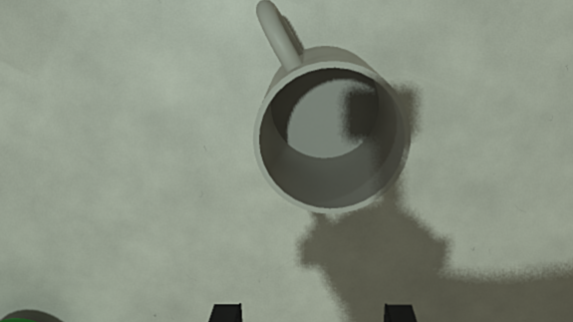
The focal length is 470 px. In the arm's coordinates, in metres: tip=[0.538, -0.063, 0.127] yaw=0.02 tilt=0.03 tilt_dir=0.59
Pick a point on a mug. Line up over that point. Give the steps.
Mug: at (327, 125)
Going straight down, the gripper lands at: (307, 131)
Offset right in the picture ≈ 0.013 m
Offset up in the picture ≈ 0.004 m
Picture right, in the arm's axes = (cos(yaw), sin(yaw)) = (cos(0.02), sin(0.02)) = (1.000, 0.020)
Picture up, in the arm's axes = (-sin(yaw), cos(yaw)) = (-0.020, 1.000)
Move = offset right · picture right + offset up · picture up = 0.013 · (1.000, 0.020) + 0.004 · (-0.020, 1.000) = (0.013, 0.004) m
Goal = tip + move = (0.538, -0.063) + (0.013, 0.004) = (0.551, -0.059) m
Distance to move = √(0.013² + 0.004²) = 0.014 m
Lined up to begin with (within 0.02 m)? 0.014 < 0.02, so yes
